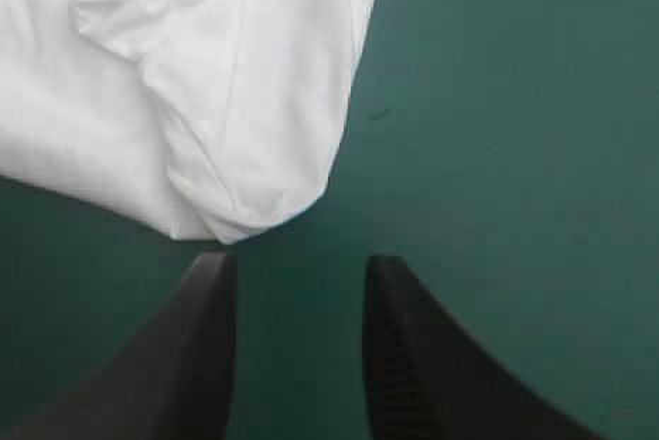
Q: Still short of the fabric located at (170,89) after the jaws advance 330 millimeters straight ahead?
(A) No
(B) Yes
A: (A) No
Q: Operator question: is the fabric located at (170,89) to the gripper's left in this view?
(A) Yes
(B) No
A: (A) Yes
